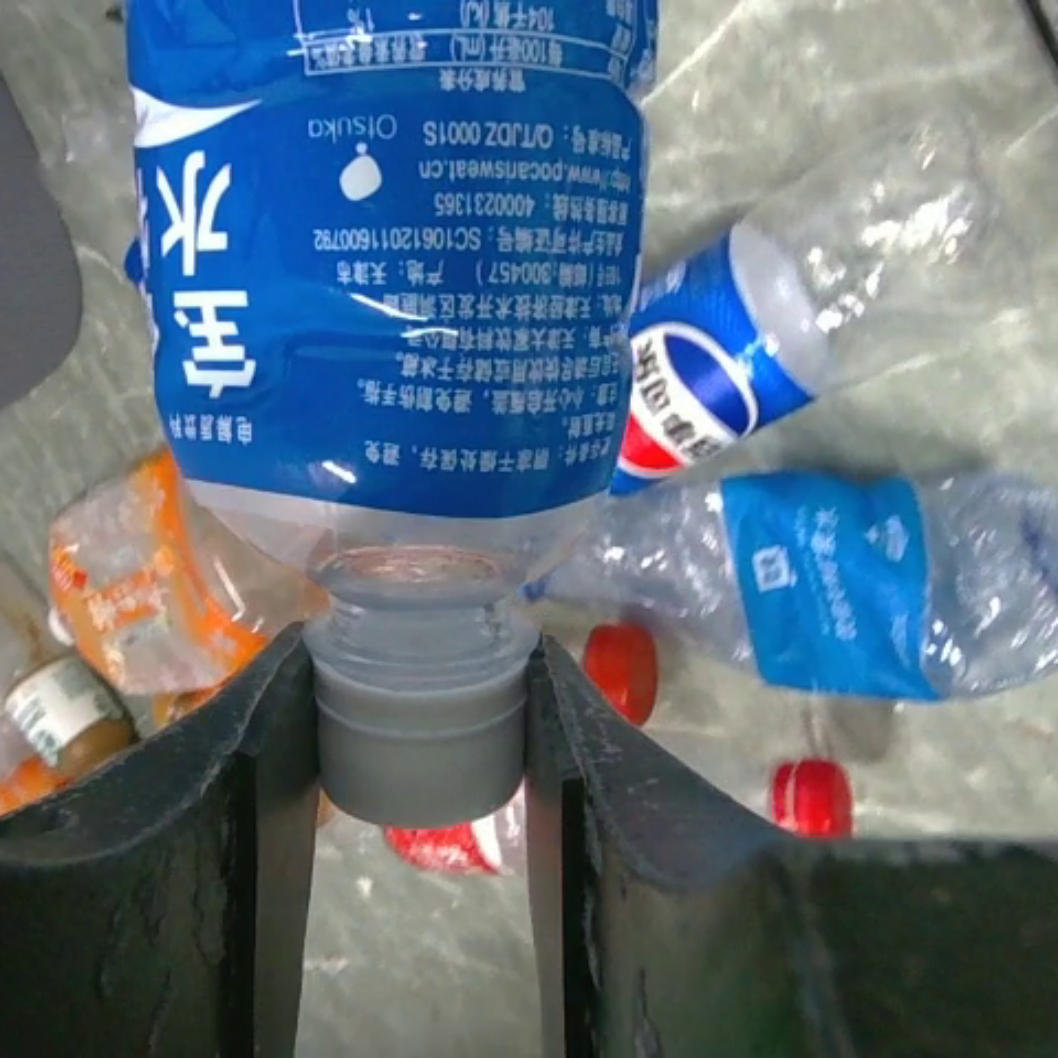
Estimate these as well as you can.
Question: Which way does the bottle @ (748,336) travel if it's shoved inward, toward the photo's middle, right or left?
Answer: left

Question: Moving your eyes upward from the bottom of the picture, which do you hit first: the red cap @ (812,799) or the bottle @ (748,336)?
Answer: the red cap

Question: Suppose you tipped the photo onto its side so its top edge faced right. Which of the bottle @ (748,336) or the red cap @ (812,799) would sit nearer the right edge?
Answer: the bottle

